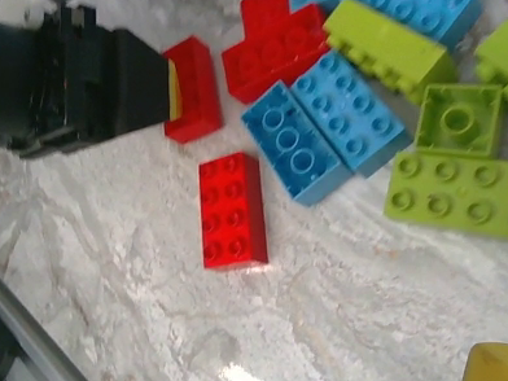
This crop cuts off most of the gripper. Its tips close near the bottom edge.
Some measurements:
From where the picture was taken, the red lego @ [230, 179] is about 0.291 m away.
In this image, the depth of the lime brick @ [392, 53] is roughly 0.239 m.
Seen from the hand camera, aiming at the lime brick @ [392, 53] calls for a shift up.
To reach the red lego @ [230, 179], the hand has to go right.
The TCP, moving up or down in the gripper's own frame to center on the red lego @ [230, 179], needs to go 0.052 m down.
